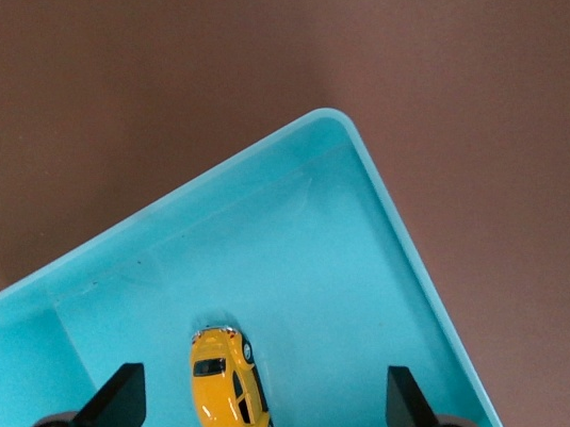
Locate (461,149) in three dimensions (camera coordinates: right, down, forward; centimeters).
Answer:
(11.4, -4.1, 26.2)

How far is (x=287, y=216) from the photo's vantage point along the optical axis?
11.70 inches

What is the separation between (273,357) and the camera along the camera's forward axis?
317 mm

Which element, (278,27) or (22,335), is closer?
(278,27)

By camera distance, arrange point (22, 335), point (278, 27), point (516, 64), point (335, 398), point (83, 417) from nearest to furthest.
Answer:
point (83, 417) < point (516, 64) < point (278, 27) < point (335, 398) < point (22, 335)

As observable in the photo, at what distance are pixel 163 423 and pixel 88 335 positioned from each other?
100mm

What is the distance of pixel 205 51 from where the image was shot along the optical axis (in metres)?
0.298

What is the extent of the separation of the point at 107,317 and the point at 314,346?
18.1 cm

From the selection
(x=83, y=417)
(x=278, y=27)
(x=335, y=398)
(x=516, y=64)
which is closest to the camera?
(x=83, y=417)

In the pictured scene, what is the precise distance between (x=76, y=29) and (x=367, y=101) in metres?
0.230

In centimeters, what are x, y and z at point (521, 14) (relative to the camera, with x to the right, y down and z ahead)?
(14.1, -11.9, 24.4)

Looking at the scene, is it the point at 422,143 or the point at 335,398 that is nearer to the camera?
the point at 422,143

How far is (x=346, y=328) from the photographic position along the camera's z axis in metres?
0.298

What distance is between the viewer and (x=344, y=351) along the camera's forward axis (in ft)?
0.987

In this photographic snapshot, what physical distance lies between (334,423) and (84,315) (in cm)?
22.9

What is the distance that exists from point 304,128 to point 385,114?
0.105 metres

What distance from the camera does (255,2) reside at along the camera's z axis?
28.4 cm

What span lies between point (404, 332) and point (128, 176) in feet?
0.789

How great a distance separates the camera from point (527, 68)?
246 mm

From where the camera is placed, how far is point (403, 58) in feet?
0.867

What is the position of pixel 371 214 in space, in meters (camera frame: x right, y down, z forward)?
(0.059, 0.001, 0.281)

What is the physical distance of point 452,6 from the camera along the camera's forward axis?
0.253 meters

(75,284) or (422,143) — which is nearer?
(422,143)
